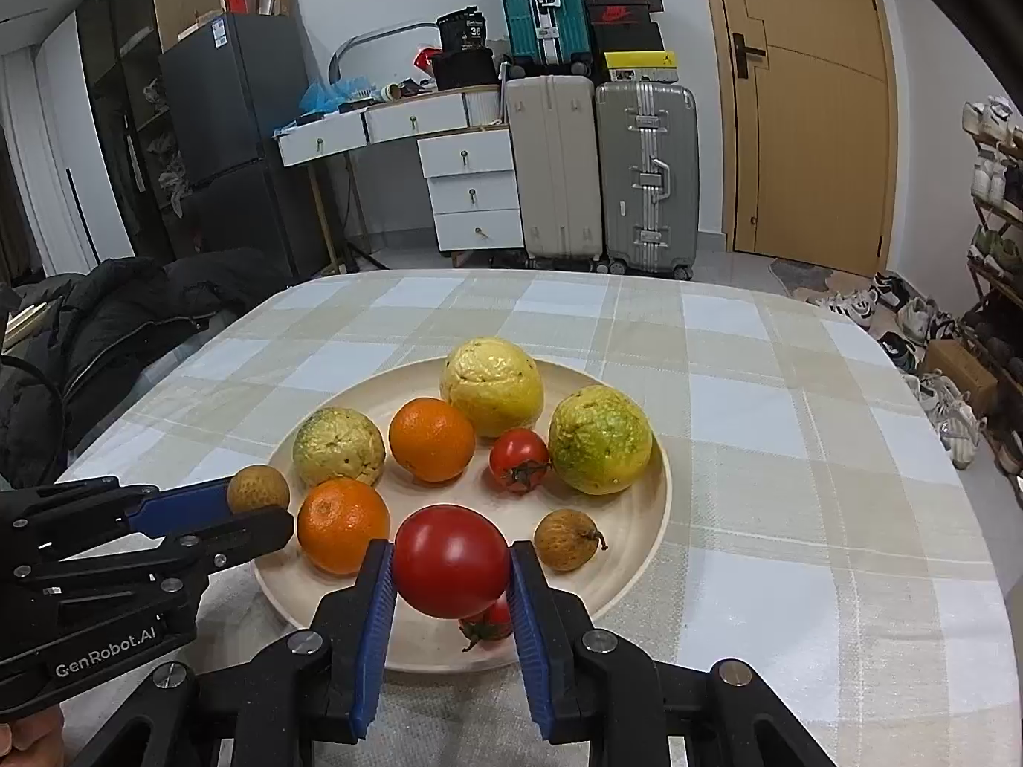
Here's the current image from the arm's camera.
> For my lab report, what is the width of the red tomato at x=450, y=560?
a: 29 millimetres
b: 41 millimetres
a
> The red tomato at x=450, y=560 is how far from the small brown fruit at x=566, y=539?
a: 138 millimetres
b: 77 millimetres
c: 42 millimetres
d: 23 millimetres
b
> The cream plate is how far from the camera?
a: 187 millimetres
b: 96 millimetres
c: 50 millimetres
a
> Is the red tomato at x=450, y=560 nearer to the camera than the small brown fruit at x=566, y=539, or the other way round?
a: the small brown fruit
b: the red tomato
b
